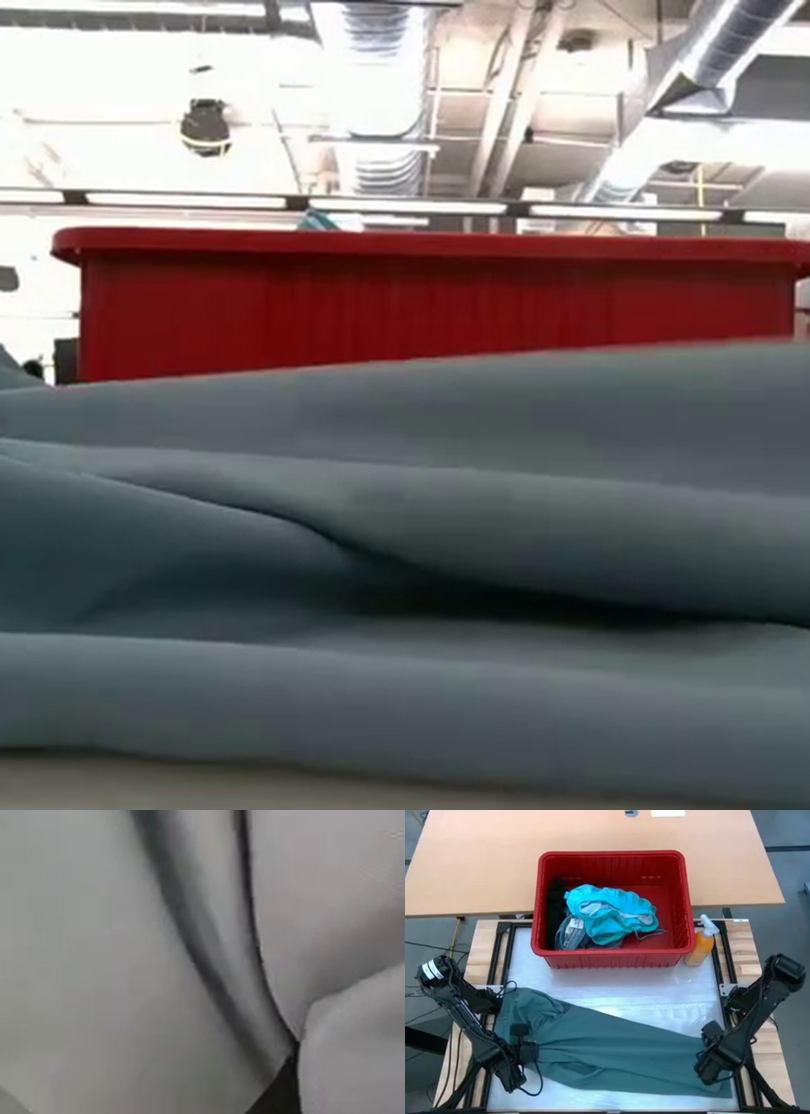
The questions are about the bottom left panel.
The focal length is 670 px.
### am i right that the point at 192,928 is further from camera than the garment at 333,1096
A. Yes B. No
A. Yes

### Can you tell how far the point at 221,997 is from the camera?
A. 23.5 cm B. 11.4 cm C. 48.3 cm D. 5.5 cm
B. 11.4 cm

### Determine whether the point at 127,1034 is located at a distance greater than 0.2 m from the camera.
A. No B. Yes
A. No

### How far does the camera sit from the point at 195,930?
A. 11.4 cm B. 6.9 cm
A. 11.4 cm

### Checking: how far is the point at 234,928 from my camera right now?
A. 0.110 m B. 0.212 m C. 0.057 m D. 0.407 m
A. 0.110 m

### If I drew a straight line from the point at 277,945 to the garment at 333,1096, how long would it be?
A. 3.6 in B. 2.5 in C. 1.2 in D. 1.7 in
C. 1.2 in

